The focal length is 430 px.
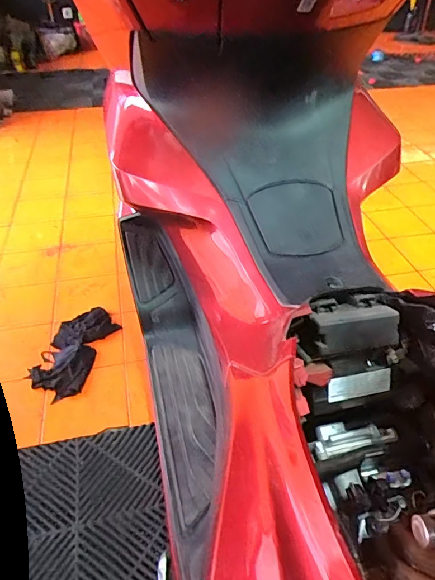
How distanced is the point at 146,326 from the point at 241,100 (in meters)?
0.47

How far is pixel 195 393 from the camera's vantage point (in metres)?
0.74

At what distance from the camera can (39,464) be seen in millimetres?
955

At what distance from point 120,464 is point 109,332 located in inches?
16.39

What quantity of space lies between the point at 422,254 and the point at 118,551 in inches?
54.14

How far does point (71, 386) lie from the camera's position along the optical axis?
42.95 inches

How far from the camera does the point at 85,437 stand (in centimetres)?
99.5

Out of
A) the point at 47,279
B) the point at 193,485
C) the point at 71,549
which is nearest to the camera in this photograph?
the point at 193,485

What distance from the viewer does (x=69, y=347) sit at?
3.854 ft

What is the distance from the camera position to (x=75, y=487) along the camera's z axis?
36.10 inches

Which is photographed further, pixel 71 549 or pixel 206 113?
pixel 71 549

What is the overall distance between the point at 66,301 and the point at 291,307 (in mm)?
1078

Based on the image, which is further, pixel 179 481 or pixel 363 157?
pixel 363 157

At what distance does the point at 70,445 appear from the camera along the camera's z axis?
3.227 ft

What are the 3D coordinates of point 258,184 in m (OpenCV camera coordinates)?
(0.059, -0.152, 0.611)

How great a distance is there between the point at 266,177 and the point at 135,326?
2.580 ft

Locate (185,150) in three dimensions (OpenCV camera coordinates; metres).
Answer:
(-0.048, -0.211, 0.646)

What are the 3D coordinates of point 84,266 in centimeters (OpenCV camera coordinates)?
(-50.4, -9.0, 162.0)

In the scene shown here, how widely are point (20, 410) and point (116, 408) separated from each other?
0.23 meters

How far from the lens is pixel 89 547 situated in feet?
2.73

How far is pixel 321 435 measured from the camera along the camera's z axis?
520mm

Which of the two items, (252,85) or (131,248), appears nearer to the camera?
(252,85)

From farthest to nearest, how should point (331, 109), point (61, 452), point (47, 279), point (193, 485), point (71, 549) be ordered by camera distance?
point (47, 279), point (61, 452), point (71, 549), point (331, 109), point (193, 485)
